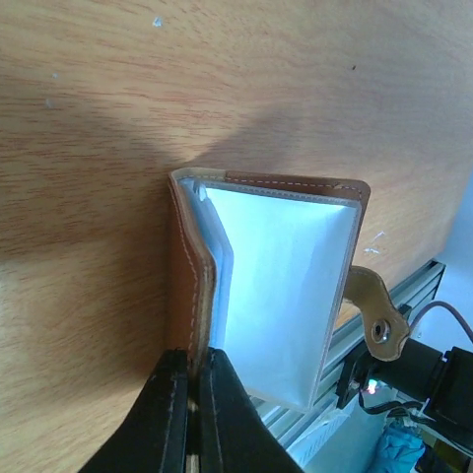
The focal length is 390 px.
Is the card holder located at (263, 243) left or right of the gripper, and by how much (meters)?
Should be 0.025 meters right.
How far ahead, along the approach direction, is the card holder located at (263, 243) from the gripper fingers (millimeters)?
56 millimeters forward.
